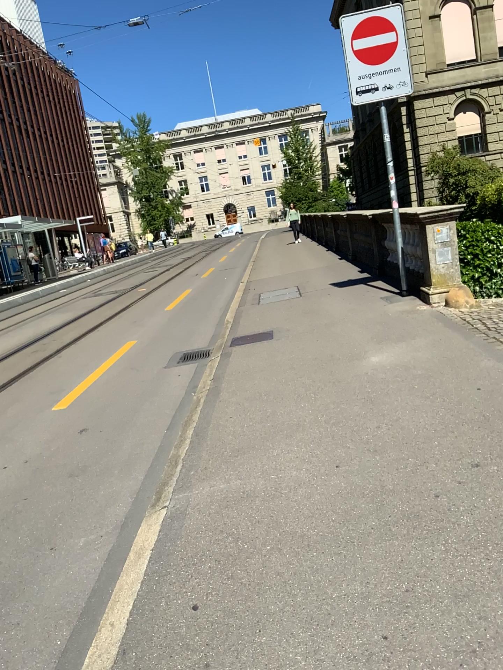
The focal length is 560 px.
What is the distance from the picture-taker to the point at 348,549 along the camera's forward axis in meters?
2.30

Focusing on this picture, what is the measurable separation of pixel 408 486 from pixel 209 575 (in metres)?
1.02

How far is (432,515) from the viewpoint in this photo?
7.88 feet

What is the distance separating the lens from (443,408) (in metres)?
3.48

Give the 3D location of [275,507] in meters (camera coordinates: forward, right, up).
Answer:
(2.74, 0.11, -0.85)

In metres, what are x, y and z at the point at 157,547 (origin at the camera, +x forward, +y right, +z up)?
(2.61, -0.44, -0.99)

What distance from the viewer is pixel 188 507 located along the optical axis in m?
2.91

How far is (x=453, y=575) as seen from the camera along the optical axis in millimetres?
2023

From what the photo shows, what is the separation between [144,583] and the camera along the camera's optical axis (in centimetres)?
236

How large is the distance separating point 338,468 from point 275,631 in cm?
116

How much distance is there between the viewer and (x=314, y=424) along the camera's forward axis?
11.8 ft

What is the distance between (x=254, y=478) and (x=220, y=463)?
33 cm

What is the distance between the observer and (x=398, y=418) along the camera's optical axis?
11.3ft

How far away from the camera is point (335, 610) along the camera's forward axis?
6.48 feet

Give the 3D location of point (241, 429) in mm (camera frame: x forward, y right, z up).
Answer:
(3736, -76, -640)
